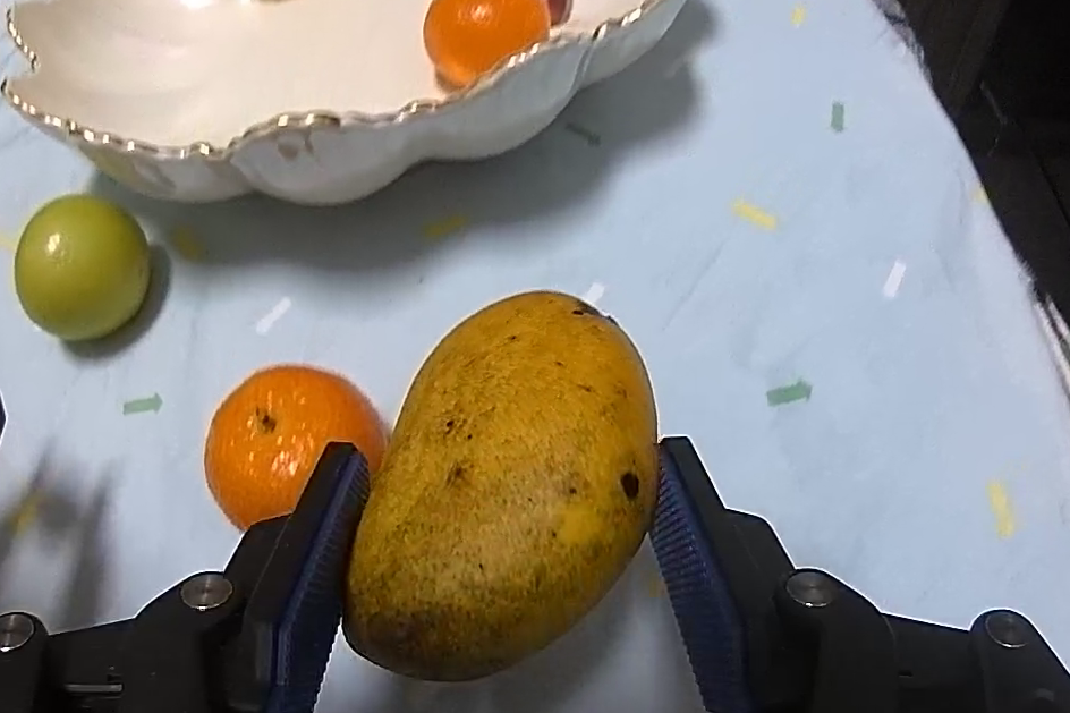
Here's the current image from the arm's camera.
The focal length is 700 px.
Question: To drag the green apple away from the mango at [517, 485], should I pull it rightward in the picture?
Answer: No

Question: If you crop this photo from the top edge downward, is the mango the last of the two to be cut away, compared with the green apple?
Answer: Yes

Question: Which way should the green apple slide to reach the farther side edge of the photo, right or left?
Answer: Right

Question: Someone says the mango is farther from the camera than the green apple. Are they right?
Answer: No

